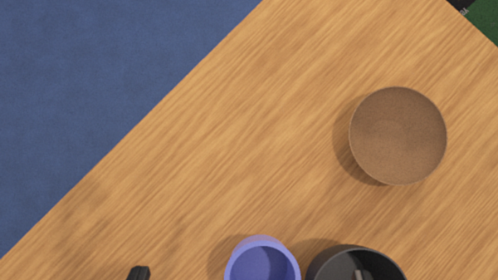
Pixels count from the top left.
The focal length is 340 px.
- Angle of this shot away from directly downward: 10 deg
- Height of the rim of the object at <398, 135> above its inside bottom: 34 millimetres
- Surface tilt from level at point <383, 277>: 81 deg
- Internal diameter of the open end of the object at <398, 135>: 108 millimetres
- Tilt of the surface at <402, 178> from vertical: 37 deg
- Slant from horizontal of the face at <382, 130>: 0 deg
